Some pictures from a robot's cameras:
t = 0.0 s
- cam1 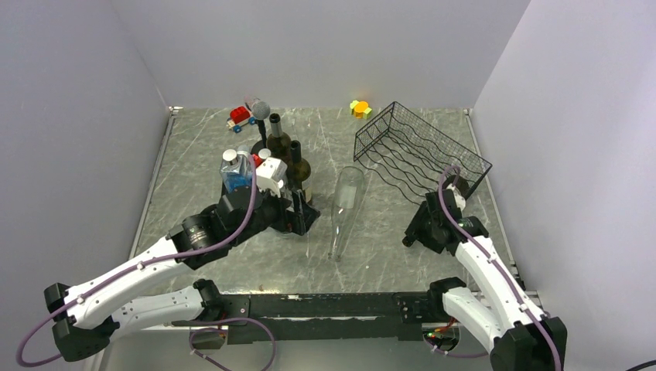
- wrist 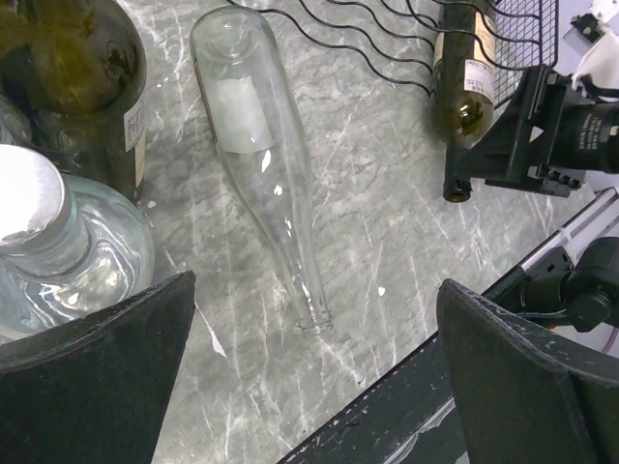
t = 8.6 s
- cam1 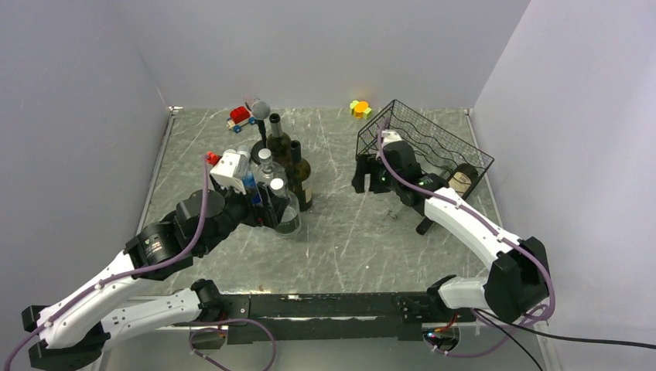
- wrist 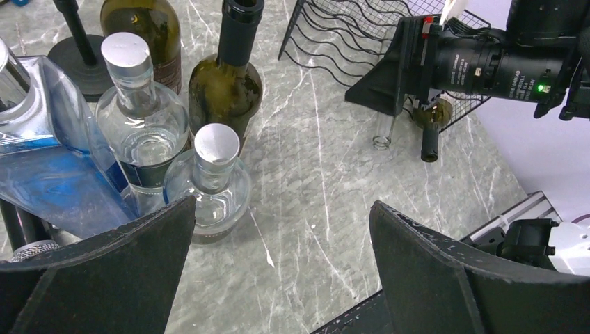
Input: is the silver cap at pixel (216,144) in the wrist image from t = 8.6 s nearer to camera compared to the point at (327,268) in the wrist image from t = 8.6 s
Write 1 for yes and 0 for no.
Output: 1
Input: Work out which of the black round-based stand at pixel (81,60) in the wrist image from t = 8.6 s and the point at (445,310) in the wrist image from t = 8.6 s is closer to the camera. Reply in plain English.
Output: It's the point at (445,310) in the wrist image from t = 8.6 s.
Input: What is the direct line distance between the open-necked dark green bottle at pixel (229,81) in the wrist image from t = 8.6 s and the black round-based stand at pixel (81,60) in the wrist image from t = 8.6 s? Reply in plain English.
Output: About 31.3 centimetres, straight-line.
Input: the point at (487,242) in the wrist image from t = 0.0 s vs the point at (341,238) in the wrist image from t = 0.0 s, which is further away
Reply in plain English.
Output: the point at (487,242) in the wrist image from t = 0.0 s
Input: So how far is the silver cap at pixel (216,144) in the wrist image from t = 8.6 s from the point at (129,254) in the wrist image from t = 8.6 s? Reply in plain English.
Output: They're about 13.8 centimetres apart.
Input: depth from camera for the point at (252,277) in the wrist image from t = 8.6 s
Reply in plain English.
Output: About 42.3 centimetres.
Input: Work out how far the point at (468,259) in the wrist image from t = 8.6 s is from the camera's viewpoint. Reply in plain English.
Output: Approximately 7.8 centimetres.
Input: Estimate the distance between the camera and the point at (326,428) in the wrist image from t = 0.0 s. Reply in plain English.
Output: It's roughly 38.9 centimetres from the lens.
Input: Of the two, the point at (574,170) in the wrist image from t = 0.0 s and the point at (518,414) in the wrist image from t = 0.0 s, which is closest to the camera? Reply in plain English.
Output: the point at (518,414) in the wrist image from t = 0.0 s
